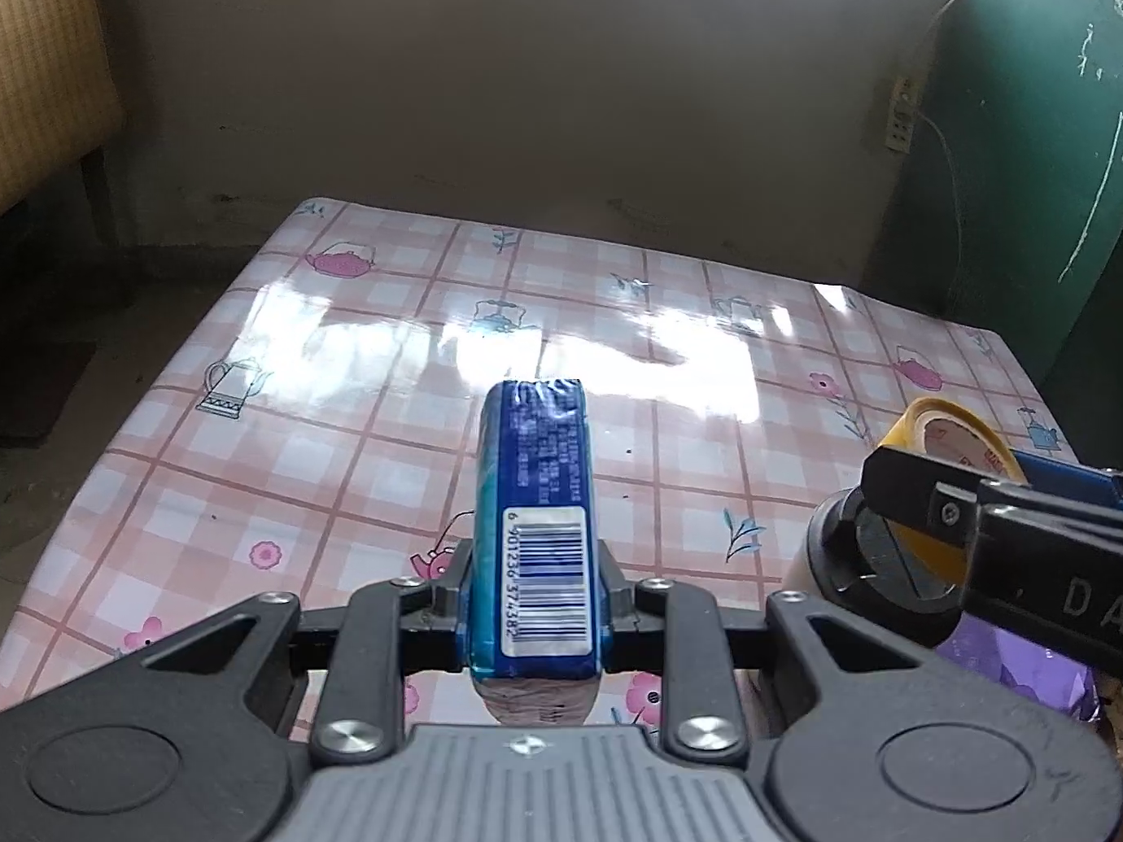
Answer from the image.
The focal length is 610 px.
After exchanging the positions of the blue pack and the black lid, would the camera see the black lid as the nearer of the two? Yes.
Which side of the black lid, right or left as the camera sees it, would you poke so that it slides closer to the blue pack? Right.
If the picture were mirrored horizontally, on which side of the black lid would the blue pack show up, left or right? Right.
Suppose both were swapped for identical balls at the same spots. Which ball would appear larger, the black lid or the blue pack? The blue pack.
